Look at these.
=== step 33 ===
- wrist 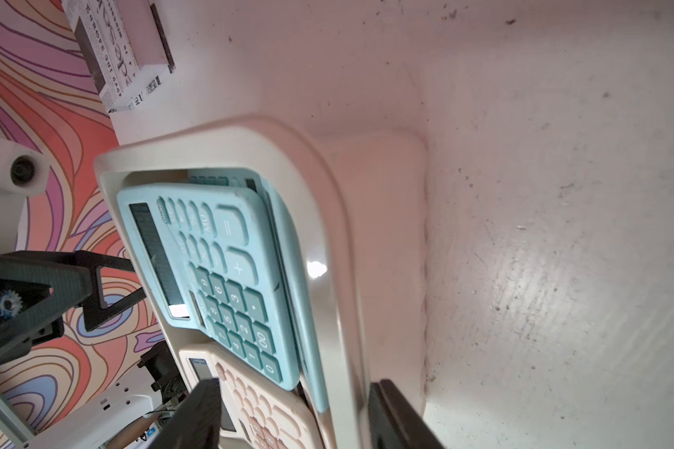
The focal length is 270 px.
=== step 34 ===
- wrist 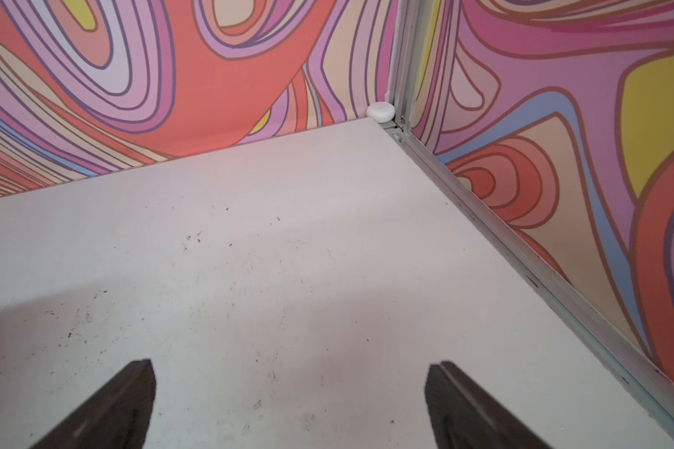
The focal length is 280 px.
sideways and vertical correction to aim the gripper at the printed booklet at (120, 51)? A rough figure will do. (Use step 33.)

Jog 215mm to the left and 129mm up.

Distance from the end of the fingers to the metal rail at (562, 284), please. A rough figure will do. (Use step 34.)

Roughly 314mm.

